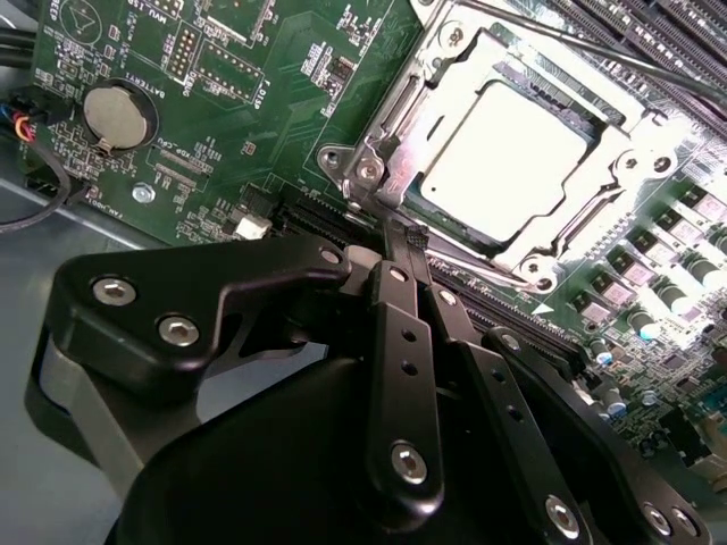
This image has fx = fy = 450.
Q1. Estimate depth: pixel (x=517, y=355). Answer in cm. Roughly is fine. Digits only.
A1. 11

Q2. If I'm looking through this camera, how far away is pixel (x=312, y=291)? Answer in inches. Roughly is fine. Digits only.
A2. 4

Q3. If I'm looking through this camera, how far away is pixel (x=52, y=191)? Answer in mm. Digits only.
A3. 155

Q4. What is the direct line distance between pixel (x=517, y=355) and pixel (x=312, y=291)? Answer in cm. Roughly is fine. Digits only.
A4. 5

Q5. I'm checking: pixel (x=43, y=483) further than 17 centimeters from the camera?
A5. yes

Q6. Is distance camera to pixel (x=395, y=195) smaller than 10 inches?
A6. yes

